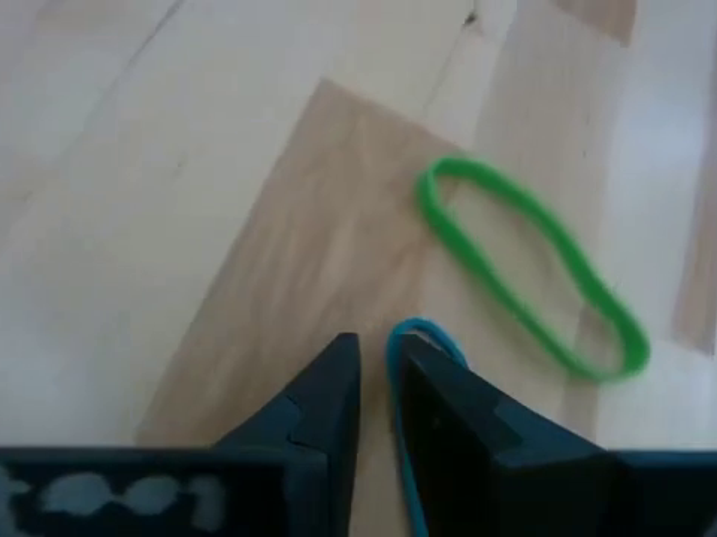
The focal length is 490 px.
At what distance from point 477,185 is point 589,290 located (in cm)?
3.8

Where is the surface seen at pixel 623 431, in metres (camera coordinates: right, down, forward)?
(0.061, 0.038, 0.113)

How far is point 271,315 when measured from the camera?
98mm

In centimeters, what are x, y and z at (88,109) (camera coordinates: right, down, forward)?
(-5.7, -3.4, 9.9)

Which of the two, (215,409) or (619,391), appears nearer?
(215,409)

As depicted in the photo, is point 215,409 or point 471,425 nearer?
point 471,425

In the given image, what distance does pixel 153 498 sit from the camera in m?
0.035

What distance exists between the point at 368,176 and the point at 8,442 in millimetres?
88

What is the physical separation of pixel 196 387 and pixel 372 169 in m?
0.062

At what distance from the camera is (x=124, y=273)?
9.2 cm

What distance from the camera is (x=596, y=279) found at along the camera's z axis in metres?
0.120

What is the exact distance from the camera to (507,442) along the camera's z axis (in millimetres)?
62

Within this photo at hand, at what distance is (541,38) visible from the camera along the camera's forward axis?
0.143 meters

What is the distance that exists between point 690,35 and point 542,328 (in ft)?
0.403

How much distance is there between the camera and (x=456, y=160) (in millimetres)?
120

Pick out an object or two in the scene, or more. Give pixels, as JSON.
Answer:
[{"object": "blue band", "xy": [396, 352]}, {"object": "green band", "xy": [535, 269]}]

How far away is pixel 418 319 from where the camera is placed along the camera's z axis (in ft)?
0.350

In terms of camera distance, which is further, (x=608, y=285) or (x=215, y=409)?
(x=608, y=285)
